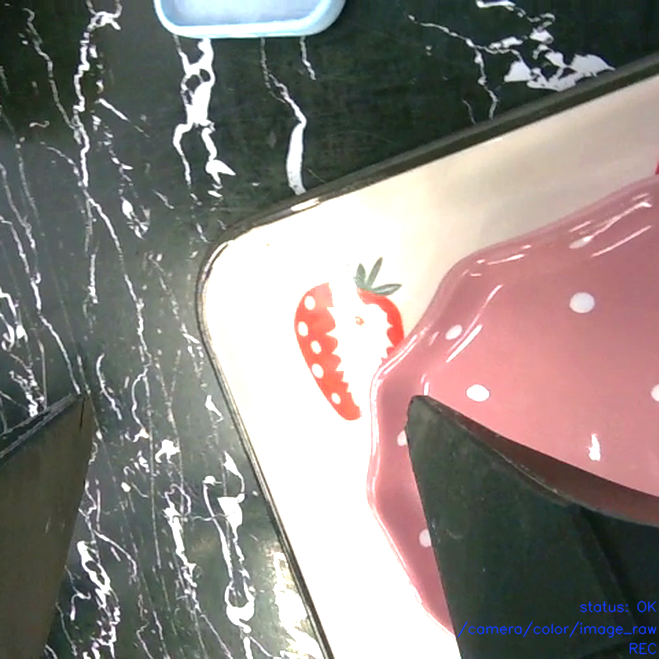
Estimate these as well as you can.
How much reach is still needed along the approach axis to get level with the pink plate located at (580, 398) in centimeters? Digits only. 0.7
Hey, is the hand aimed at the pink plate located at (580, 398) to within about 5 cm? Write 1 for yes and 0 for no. 0
